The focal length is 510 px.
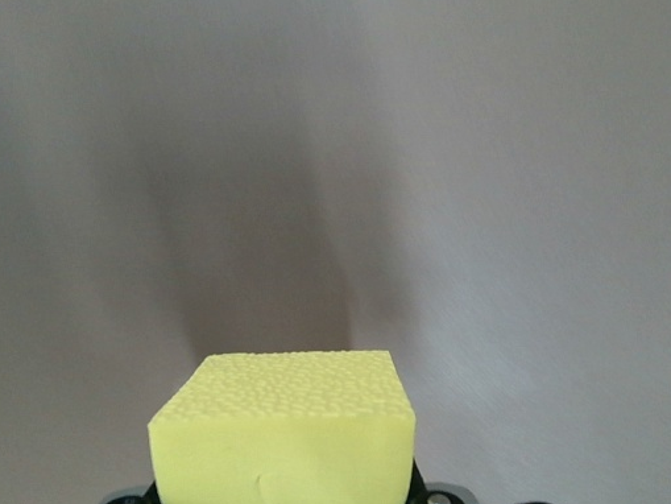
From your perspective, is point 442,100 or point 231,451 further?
point 442,100

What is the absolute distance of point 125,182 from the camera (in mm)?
226

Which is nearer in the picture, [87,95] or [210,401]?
[210,401]

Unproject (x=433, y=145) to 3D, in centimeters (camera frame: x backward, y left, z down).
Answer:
(-21.9, -4.1, -4.5)

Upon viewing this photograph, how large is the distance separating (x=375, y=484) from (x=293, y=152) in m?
0.148

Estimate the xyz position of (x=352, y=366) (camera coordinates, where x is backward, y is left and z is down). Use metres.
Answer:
(-0.150, -0.005, 0.034)

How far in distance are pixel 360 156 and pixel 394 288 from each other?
0.059 meters

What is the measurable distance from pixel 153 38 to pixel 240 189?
0.248 feet

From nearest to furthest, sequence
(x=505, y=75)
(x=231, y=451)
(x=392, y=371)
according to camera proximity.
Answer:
(x=231, y=451) < (x=392, y=371) < (x=505, y=75)

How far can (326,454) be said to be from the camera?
109mm

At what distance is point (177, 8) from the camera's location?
22.2cm

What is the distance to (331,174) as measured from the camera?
0.222 meters

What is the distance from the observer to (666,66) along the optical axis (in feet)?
0.700

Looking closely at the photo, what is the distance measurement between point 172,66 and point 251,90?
0.036 meters

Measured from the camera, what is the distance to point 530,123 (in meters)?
0.217

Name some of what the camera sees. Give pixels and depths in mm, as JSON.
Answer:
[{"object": "yellow block", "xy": [280, 453], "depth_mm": 109}]

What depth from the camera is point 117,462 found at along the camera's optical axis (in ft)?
0.760

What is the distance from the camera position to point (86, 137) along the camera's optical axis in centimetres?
22.6
